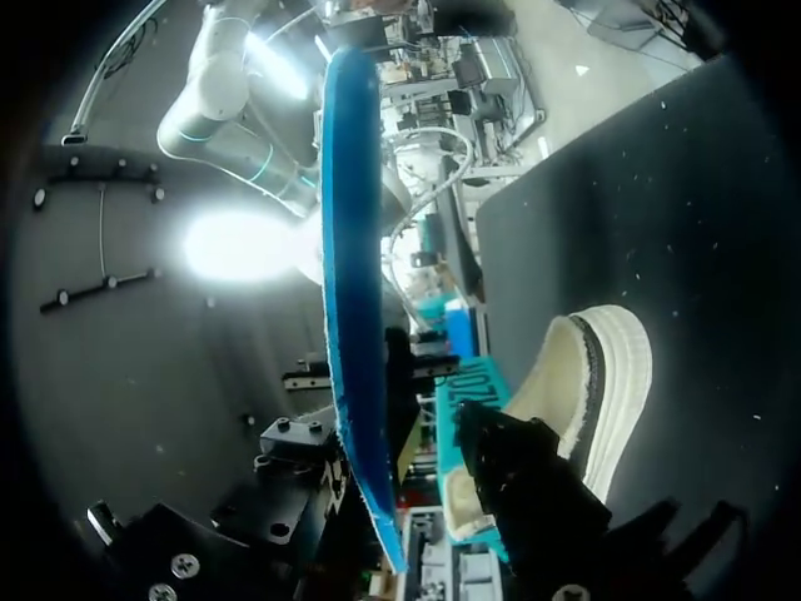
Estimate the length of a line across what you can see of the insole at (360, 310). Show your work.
True size ≈ 1.4 cm
Edges: (325, 312), (381, 309)
Size in the image = sqrt((381 - 325)^2 + (312 - 309)^2) = 56 px
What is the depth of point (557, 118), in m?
1.009
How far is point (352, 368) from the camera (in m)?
0.063
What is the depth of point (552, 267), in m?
0.243
